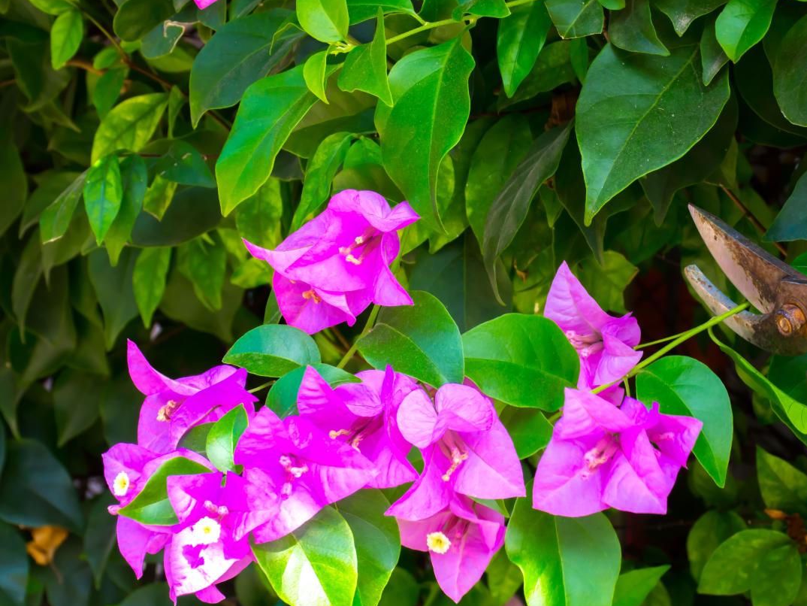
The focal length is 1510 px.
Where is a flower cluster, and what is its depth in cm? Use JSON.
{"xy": [383, 429], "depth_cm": 38.8}
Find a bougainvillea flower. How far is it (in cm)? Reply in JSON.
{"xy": [338, 262], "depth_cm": 40.5}
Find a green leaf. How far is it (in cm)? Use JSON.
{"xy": [566, 576], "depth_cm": 39.3}
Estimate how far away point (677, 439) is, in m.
0.376
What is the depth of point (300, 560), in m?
0.372
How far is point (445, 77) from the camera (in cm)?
39.7
